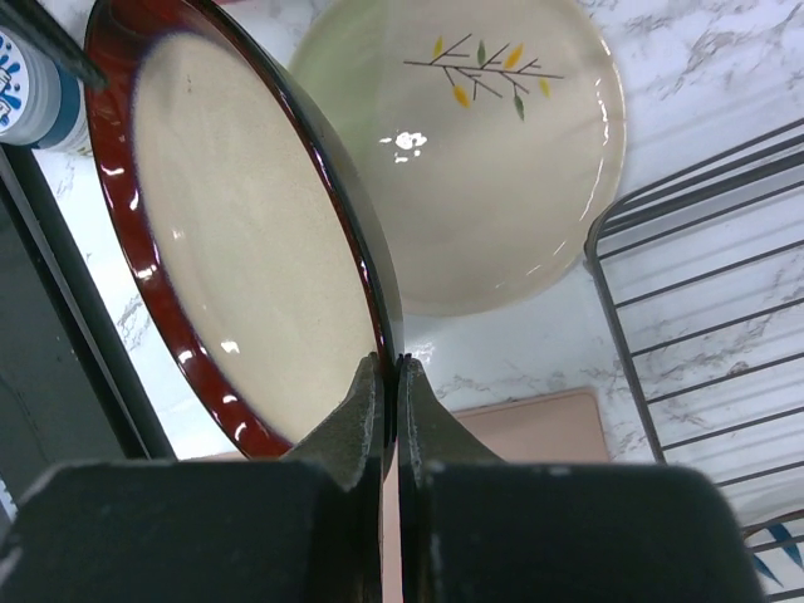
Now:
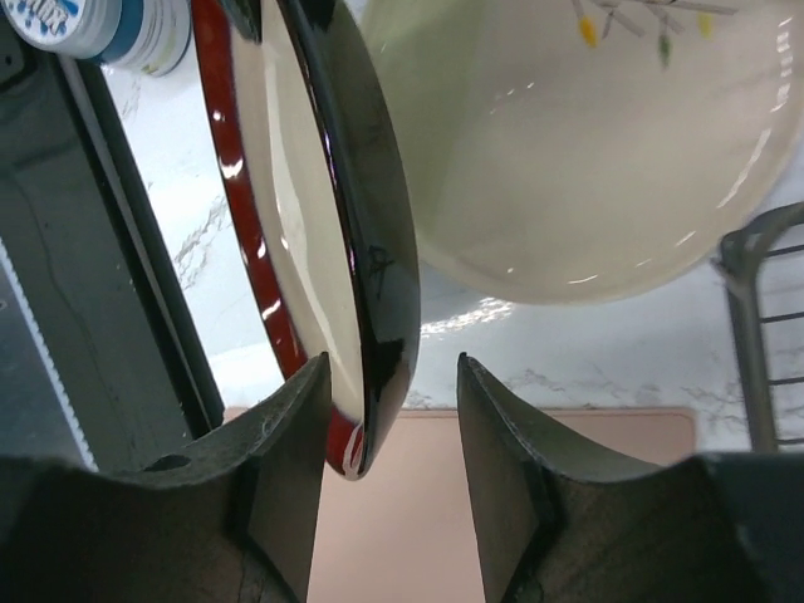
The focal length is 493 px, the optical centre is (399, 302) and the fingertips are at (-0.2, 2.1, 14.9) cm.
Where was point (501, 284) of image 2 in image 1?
[424, 303]
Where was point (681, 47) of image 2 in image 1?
[531, 104]
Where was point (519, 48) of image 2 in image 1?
[411, 113]
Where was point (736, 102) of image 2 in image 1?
[577, 141]
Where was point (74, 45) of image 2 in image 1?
[15, 135]
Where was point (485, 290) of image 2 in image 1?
[411, 311]
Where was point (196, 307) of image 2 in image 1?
[143, 366]
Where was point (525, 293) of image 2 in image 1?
[445, 308]
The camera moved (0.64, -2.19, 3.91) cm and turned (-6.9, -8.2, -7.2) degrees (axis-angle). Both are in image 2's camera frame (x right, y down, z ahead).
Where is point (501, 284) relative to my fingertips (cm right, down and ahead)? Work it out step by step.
Same point in image 1: (424, 303)
Lens distortion: small
Corrected for the turn = (424, 303) rotated by (6.9, 8.2, 7.2) degrees = (500, 251)
Shift in y = 251 - 284 = -33 px
Pixels from centre = 251 - 302 = -51 px
Depth = (focal length · move down - pixels from centre · move ahead) / shift = (493 · (-2.19) - (-51) · 3.91) / (-33) = (-1079.67 - (-199.41)) / (-33) = -880.26 / (-33) = 26.7 cm
Right of the camera = (x - centre x) · depth / focal length = (501 - 399) · 26.7 / 493 = 5.5 cm
Down from the camera = (y - centre y) · depth / focal length = (284 - 302) · 26.7 / 493 = -1.0 cm
From the fingertips = (right, down, depth) - fingertips = (5.5, -1.0, 26.7) - (-0.2, 2.1, 14.9) = (5.7, -3.1, 11.8) cm
Between the fingers? no
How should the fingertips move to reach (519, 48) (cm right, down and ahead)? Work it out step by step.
Same point in image 1: (411, 113)
Lens distortion: small
Corrected for the turn = (411, 113) rotated by (6.9, 8.2, 7.2) degrees = (514, 45)
Shift in x = 514 - 519 = -5 px, too small to triangulate
Estimated depth ≈ 24.1 cm
Right of the camera ≈ 5.9 cm
Down from the camera ≈ -12.6 cm
From the fingertips = (right, down, depth) - fingertips = (5.9, -12.6, 24.1) - (-0.2, 2.1, 14.9) = (6.1, -14.7, 9.2) cm
Between the fingers? no
